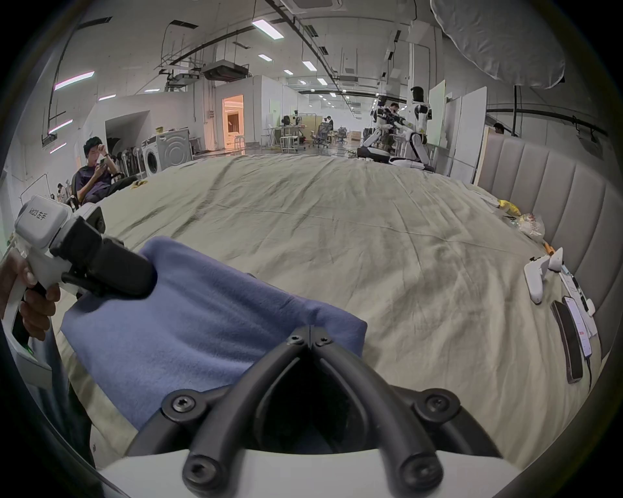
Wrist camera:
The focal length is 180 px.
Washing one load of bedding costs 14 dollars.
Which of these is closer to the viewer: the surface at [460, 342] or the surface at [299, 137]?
The surface at [460, 342].
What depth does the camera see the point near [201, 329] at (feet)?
0.4 feet.
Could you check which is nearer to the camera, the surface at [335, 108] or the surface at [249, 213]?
The surface at [249, 213].
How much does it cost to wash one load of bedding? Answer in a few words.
14 dollars
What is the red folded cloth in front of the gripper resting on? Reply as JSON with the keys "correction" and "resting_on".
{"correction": "The folded cloth is blue, not red", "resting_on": "a pale greenish-beige sheet"}
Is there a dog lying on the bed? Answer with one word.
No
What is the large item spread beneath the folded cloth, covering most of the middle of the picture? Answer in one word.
Sheet
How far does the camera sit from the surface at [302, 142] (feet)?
18.0 feet.
